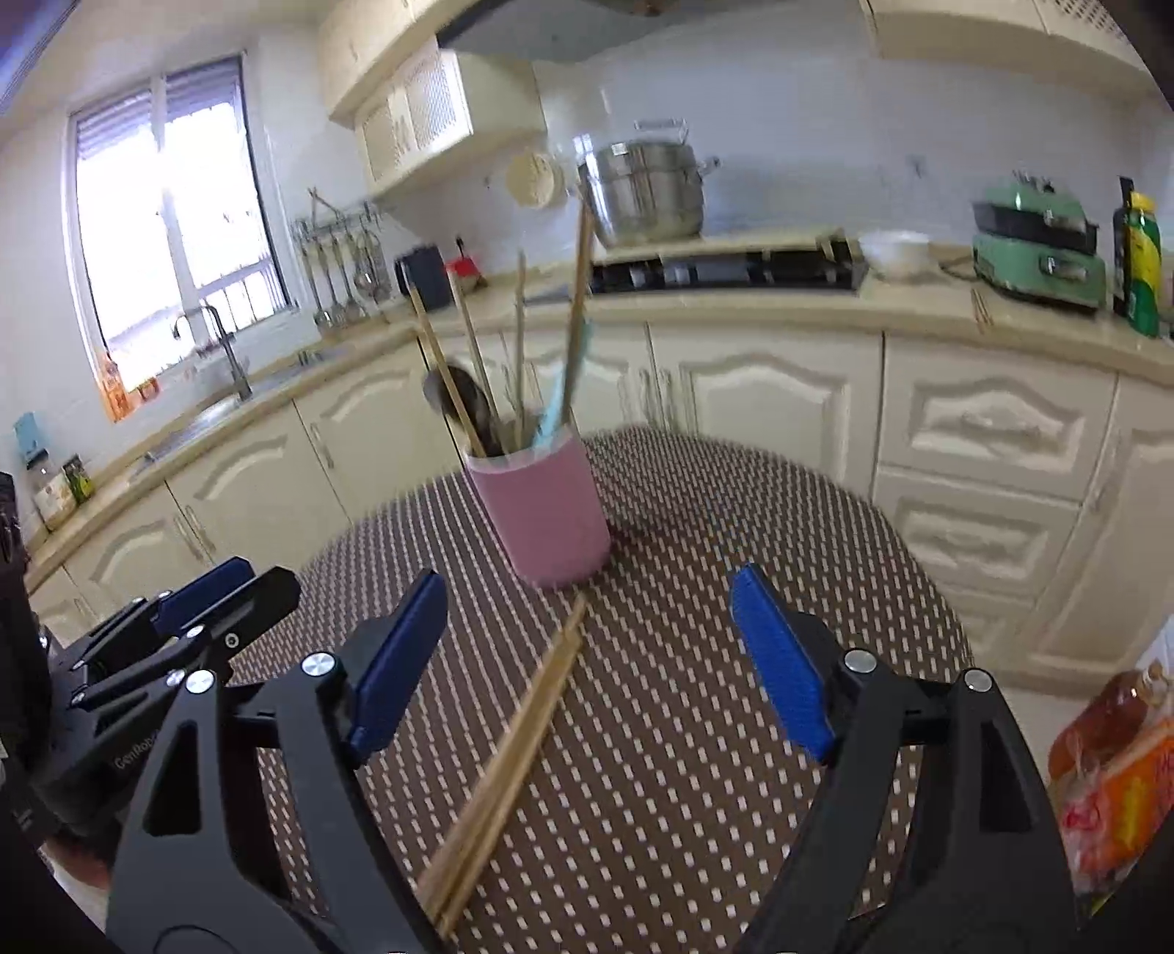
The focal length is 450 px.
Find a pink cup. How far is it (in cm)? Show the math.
Position in the image: (540, 498)
Edge pixels: (493, 528), (598, 496)
Size in pixels = sqrt((598 - 493)^2 + (528 - 496)^2) = 110 px
True size: about 7.7 cm
Depth = focal length * true size / size in pixels = 450 * 7.7 / 110 = 31.5 cm
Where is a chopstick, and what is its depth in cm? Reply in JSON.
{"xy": [503, 770], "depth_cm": 19.5}
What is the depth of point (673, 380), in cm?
80.1
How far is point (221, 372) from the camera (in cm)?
120.4
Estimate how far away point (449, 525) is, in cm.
42.6
